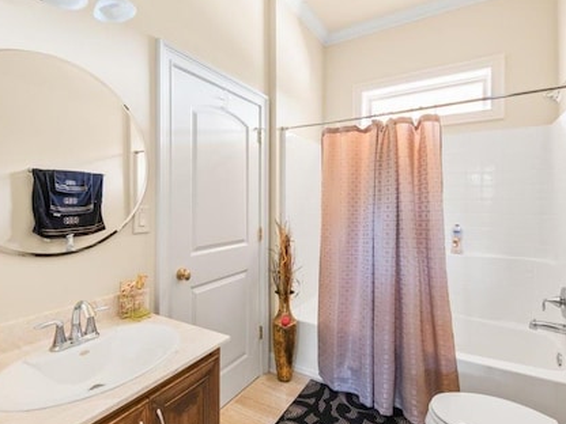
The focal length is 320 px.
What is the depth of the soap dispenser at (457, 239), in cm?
256.8
